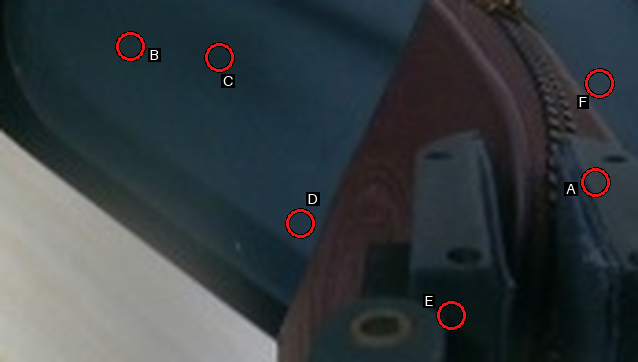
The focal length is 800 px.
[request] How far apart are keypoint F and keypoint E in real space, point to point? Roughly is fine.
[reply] 18 cm
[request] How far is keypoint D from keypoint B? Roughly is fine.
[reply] 10 cm
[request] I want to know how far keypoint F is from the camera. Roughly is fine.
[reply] 24 cm
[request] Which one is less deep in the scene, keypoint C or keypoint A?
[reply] Keypoint A
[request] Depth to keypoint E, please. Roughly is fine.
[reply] 8 cm
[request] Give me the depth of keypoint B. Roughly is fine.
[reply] 32 cm
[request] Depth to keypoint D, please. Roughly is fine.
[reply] 28 cm
